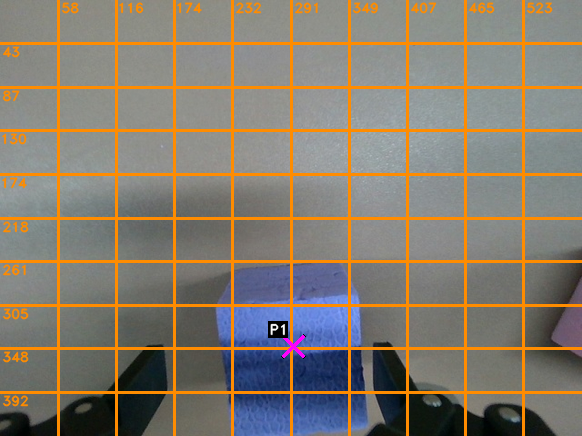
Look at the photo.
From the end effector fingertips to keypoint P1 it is 2.5 centimetres.
